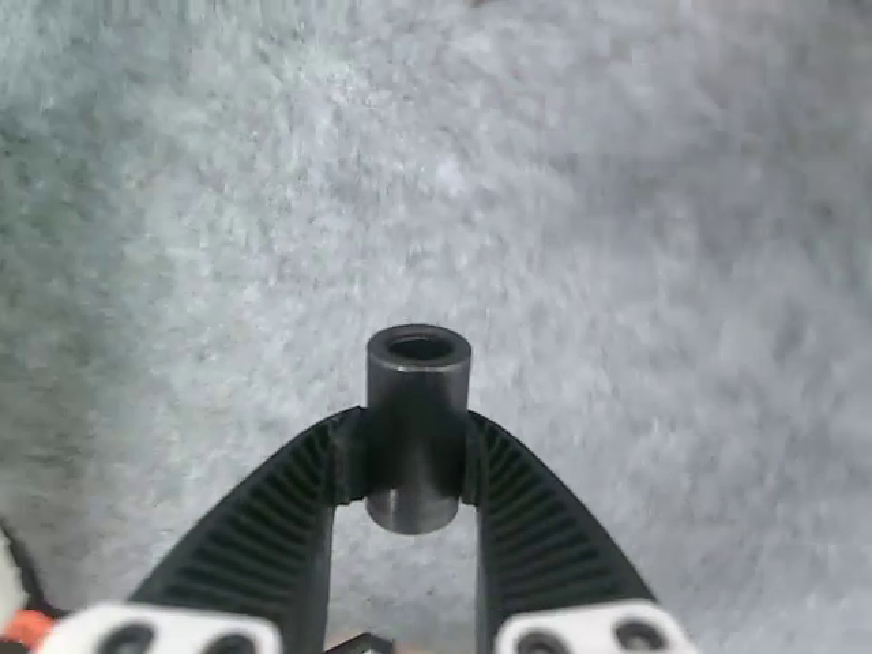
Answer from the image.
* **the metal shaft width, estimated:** 1.8 centimeters
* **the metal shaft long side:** 4.2 centimeters
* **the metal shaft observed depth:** 11.3 centimeters
